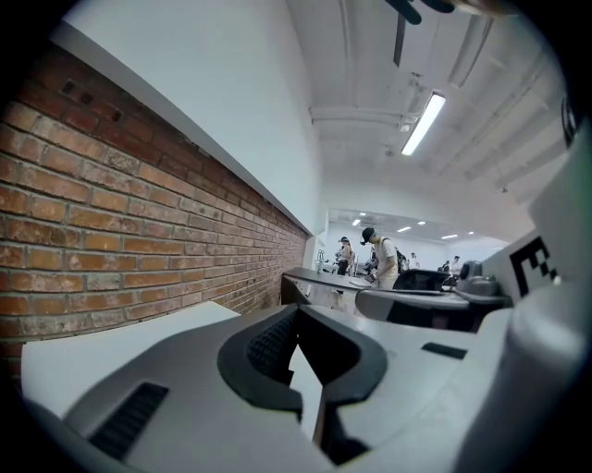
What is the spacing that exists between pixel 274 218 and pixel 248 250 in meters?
0.468

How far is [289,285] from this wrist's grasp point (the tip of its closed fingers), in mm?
1177

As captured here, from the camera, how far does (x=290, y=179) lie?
47.35 inches

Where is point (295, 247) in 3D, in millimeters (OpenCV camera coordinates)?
(-2, 174, 2268)

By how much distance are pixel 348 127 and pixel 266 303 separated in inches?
111.92

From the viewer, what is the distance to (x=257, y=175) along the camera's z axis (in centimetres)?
70.4

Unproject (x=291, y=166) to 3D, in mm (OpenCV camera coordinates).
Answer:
(-35, -632, 1182)

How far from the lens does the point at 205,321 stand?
472mm

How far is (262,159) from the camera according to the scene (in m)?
0.717

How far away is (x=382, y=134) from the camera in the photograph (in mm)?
1821

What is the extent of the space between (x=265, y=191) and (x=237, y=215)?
0.241 metres

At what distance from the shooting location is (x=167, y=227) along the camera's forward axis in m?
0.411

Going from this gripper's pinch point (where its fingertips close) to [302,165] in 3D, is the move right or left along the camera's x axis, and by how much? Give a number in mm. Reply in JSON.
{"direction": "right", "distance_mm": 76}

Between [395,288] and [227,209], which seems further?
[227,209]

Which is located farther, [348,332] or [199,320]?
[199,320]

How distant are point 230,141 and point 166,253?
1.656ft

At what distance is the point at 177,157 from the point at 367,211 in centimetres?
324.2

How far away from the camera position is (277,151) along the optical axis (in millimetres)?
878

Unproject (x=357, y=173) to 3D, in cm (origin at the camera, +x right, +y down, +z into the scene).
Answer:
(148.2, -152.5, 302.3)

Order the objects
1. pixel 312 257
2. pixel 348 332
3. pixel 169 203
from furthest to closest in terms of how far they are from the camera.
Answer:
pixel 312 257
pixel 169 203
pixel 348 332

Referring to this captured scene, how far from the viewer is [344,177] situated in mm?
3095

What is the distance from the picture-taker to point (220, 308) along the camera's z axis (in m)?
0.607

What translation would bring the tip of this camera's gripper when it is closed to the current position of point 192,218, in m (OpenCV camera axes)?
(-0.446, -0.131, 0.406)

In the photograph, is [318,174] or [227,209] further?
[318,174]

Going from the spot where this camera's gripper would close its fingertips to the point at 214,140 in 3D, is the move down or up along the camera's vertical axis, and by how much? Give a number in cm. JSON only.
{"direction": "up", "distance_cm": 39.7}

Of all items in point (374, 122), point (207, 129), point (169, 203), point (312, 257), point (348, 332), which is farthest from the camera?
point (312, 257)

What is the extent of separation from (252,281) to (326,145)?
2793mm
